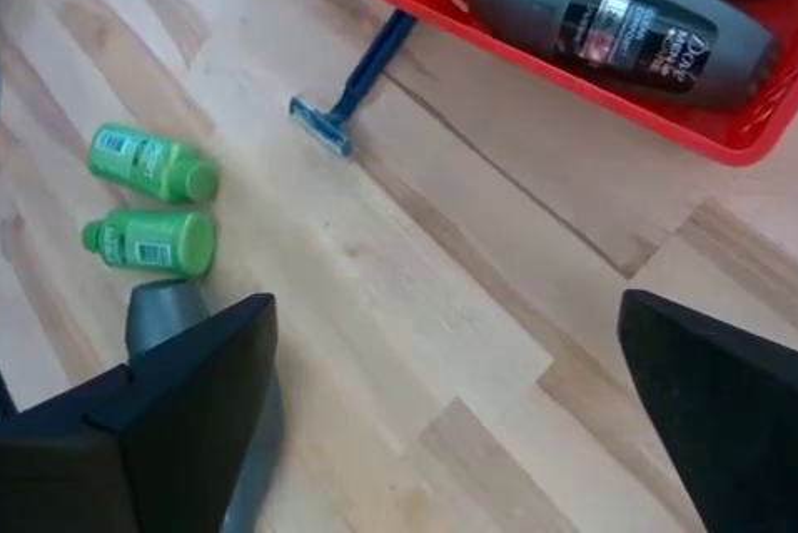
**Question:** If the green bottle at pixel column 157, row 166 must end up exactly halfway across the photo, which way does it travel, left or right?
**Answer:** Right.

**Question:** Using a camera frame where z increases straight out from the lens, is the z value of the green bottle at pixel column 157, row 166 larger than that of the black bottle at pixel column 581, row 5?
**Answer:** Yes.

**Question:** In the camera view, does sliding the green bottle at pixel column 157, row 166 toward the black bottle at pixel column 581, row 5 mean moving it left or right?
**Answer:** Right.

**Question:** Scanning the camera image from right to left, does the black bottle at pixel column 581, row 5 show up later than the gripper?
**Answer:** No.

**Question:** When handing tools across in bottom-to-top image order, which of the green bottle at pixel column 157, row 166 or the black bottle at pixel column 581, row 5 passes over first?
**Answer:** The green bottle.

